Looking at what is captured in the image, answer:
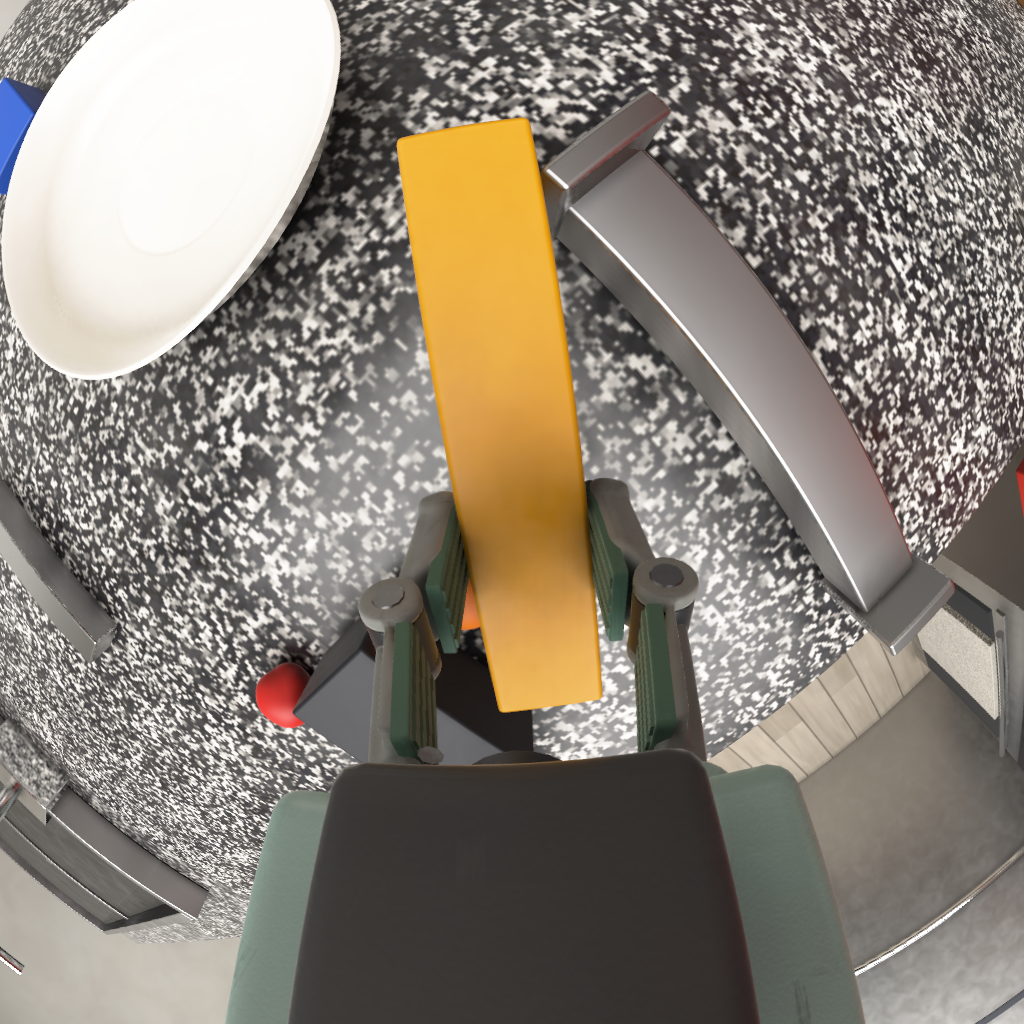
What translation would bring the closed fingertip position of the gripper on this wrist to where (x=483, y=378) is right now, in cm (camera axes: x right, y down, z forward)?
(-1.1, -4.4, -2.0)

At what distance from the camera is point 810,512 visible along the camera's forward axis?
0.158 meters

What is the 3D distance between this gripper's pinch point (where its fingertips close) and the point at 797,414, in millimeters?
108

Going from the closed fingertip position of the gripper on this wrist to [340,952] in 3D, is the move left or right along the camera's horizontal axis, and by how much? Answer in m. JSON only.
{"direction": "left", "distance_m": 0.016}

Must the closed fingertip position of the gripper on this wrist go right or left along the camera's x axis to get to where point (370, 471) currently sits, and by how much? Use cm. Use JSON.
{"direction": "left", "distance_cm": 6.6}

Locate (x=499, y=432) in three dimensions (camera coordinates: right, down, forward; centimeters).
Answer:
(-0.3, -2.1, 12.1)

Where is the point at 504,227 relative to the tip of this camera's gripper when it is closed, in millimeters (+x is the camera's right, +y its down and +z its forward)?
(-6, -81, -32)

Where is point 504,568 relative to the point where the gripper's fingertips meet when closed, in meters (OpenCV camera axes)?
(-0.006, 0.006, -0.003)

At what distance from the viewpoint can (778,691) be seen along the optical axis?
244 millimetres

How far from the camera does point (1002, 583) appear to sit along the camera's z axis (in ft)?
1.945

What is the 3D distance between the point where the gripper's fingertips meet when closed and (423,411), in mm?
85

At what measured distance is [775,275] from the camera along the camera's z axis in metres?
0.167

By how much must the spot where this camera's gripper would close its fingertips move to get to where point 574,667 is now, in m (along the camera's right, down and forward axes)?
(0.016, 0.040, 0.008)

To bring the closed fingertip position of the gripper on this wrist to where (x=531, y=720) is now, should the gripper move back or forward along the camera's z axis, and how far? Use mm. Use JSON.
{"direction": "forward", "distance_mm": 90}

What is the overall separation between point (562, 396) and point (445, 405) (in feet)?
0.099

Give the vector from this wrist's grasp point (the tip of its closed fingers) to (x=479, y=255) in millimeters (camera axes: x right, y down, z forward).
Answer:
(-12, -74, -30)

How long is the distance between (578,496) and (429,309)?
0.207 feet

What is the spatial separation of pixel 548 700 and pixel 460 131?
0.568 feet

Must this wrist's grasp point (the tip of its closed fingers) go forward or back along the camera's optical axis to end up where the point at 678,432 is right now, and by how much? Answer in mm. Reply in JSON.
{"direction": "forward", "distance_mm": 57}

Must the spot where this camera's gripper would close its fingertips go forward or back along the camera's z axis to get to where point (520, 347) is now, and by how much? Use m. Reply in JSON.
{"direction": "back", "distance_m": 0.022}
